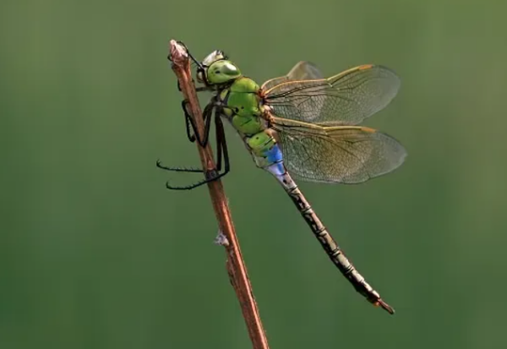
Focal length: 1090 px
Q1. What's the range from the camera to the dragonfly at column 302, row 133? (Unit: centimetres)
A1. Roughly 24.6 cm.

